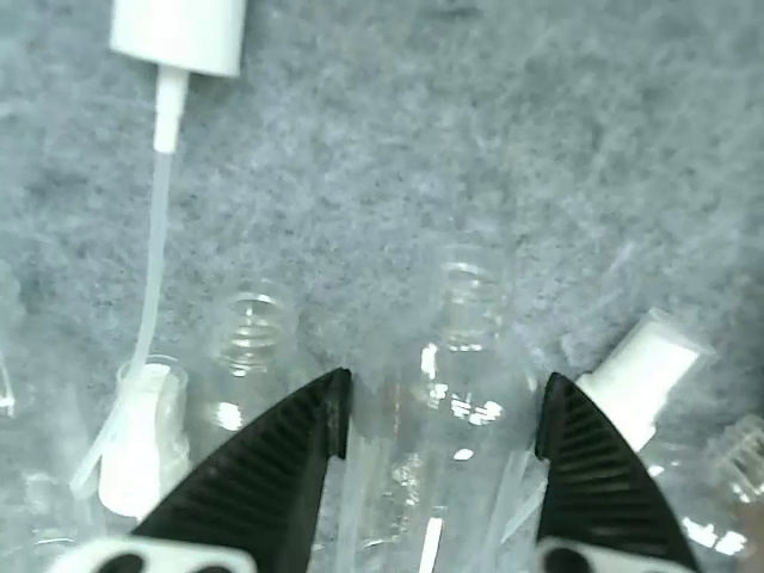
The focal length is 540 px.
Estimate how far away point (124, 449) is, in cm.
14.3
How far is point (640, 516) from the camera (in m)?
0.084
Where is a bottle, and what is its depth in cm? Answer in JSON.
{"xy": [253, 363], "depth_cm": 14.9}
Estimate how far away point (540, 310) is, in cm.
13.8
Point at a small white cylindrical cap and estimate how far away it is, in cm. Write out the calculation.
Position in the image: (189, 35)
Opposite edges: (111, 38), (241, 38)
Apparent span = 241 − 111 = 130 px
Physical span ≈ 2.3 cm
Depth = focal length × physical span / apparent span = 540 × 2.3 / 130 = 9.6 cm
